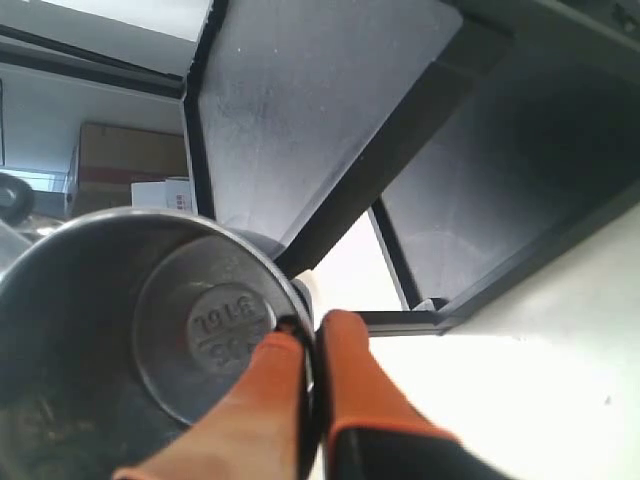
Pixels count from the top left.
Query: Which is farther away in this picture, the spot at [179, 198] or the spot at [632, 270]? Return JSON.
Result: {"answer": "spot at [179, 198]"}
Query: Give a pixel on the thin steel wall, and its distance along the optical axis in centimeters. Return JSON.
Result: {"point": [306, 331], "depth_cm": 10.3}
Query: Please determine how far apart the spot at [626, 135] and the mug @ [224, 324] are. Use centimeters. Return JSON.
Result: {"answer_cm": 23.2}
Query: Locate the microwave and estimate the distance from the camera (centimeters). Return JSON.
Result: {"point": null, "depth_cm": null}
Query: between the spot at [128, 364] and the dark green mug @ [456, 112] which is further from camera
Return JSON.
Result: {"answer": null}
Query: Check which of the spot at [157, 293] and the spot at [390, 332] is farther from the camera. Return JSON.
Result: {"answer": "spot at [390, 332]"}
